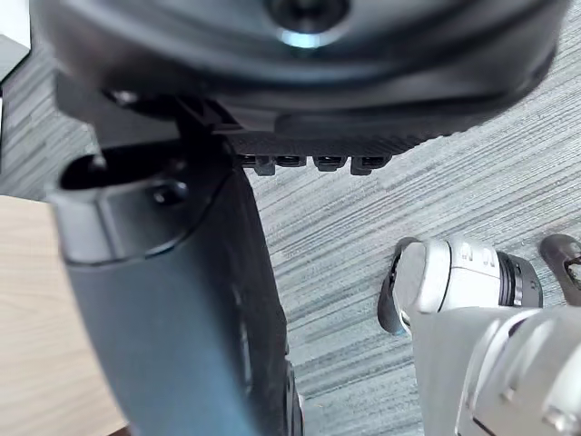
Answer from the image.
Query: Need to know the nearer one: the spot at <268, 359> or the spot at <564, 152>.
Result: the spot at <268, 359>
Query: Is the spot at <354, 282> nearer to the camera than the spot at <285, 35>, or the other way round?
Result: the spot at <285, 35>
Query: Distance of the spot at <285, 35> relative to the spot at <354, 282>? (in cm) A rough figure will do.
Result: 59 centimetres
